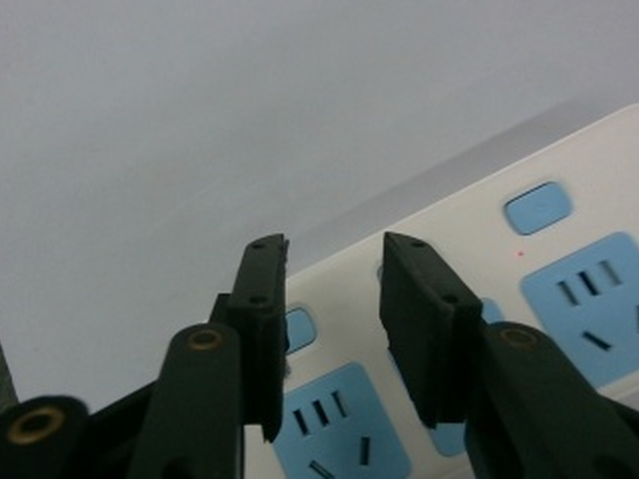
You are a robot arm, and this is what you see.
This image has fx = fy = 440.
Query: Judging by the image, how wide do you think the blue switch at (x=538, y=206) is? Answer 'missing' if you can't see it.
Result: ~1.2 cm
